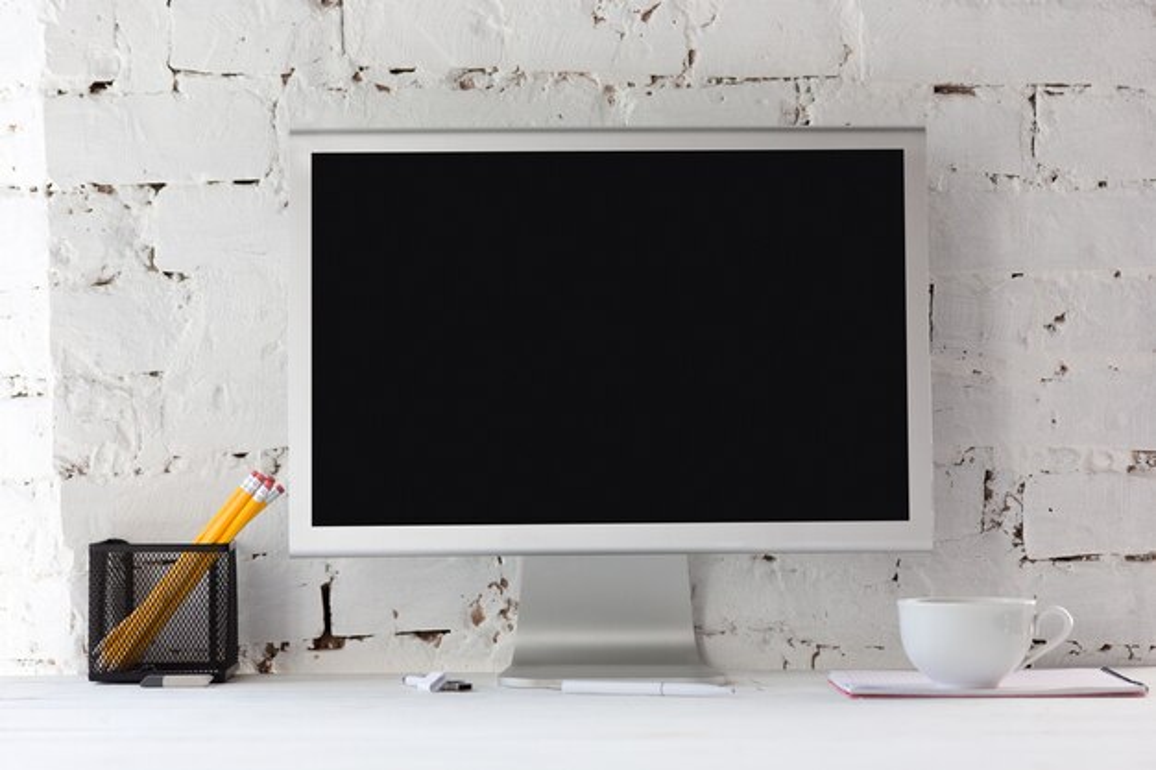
Please tell me how long the white coffee cup is. Measure in meters. Format: JSON -> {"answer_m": 0.12}
What would the white pen measure tip to tip in meters? Format: JSON -> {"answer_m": 0.12}
The computer monitor width in meters? Format: JSON -> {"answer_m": 0.48}
Estimate the actual length of the yellow pencil near x=172, y=586. Measure in meters. Format: JSON -> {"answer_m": 0.18}
How much length does the notepad have in meters? Format: JSON -> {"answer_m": 0.23}
